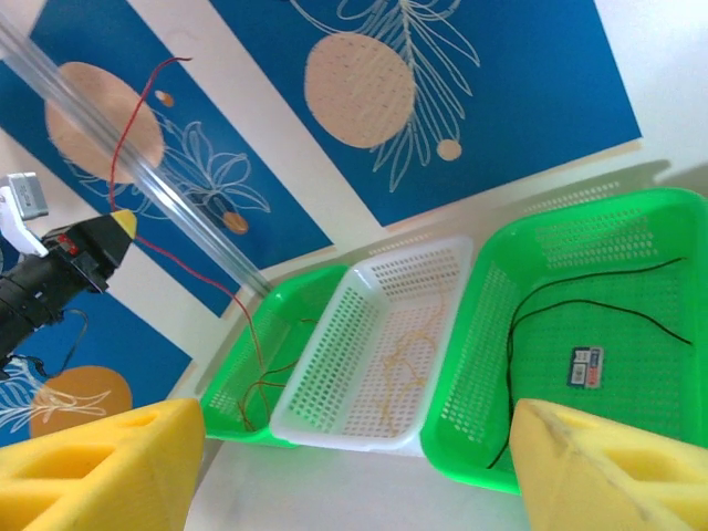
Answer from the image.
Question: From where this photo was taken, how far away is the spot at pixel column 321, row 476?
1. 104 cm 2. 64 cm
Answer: 2.

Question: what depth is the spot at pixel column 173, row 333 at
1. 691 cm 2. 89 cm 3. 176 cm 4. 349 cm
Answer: 2.

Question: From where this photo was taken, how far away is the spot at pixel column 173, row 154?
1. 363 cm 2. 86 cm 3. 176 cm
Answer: 2.

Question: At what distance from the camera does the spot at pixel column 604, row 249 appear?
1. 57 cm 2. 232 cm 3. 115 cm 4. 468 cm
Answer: 1.

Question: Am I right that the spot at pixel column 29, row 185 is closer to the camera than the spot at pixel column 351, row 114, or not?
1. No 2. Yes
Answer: 2.

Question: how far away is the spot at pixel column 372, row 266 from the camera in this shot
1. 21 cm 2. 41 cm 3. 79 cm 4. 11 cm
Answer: 3.

